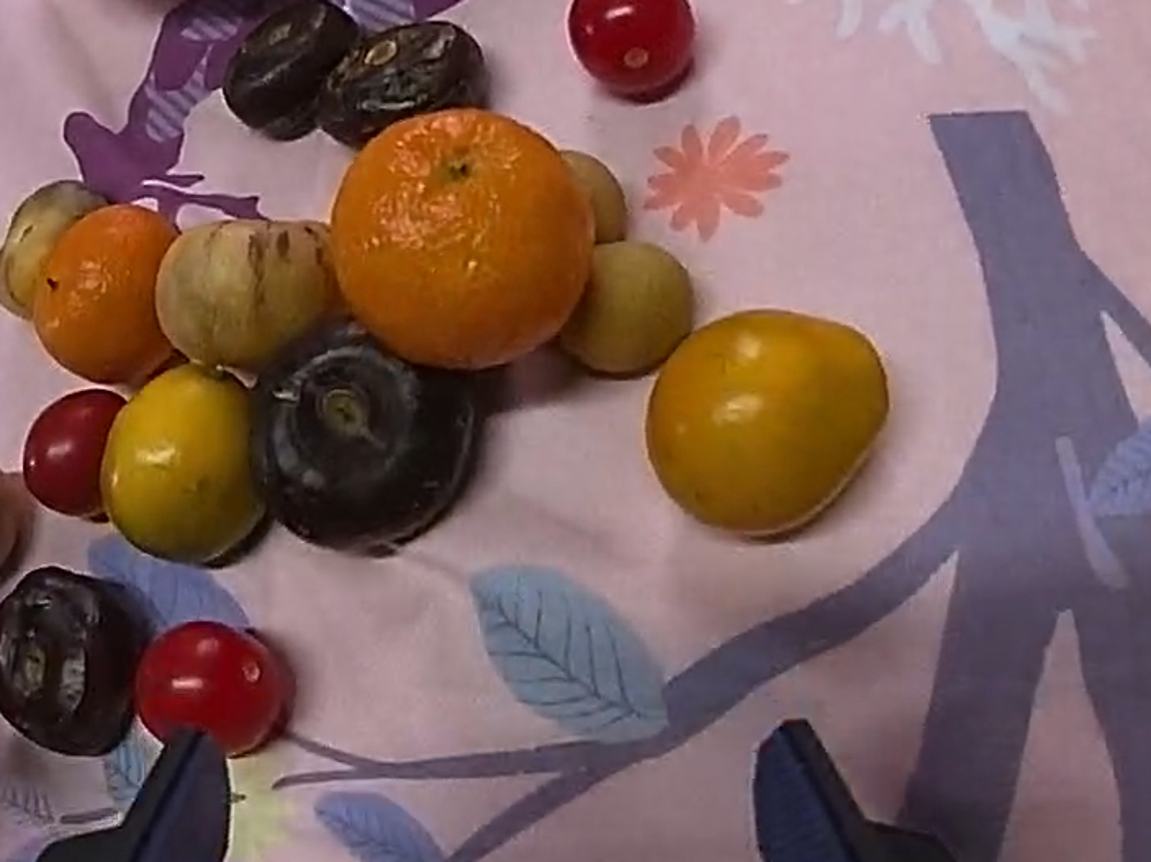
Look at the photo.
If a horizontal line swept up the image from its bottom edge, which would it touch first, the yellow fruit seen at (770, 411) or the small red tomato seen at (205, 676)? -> the small red tomato
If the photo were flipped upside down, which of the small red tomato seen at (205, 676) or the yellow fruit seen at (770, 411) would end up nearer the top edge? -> the small red tomato
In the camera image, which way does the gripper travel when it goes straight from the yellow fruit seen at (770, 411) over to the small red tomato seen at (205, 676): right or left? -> left
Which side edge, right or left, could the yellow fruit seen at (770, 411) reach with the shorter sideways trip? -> right
